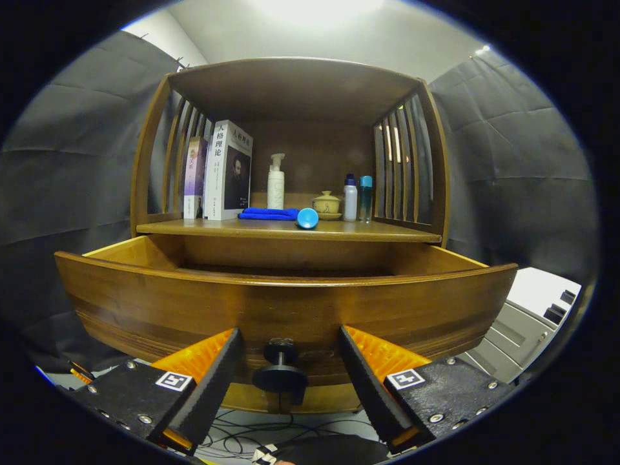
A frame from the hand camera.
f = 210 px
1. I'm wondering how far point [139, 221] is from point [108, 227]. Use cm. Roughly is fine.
74 cm
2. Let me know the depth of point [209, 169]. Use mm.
490 mm
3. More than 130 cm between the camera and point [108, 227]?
no
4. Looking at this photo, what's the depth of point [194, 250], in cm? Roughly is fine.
50 cm
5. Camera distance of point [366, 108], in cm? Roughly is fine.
53 cm
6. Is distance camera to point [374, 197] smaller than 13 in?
no
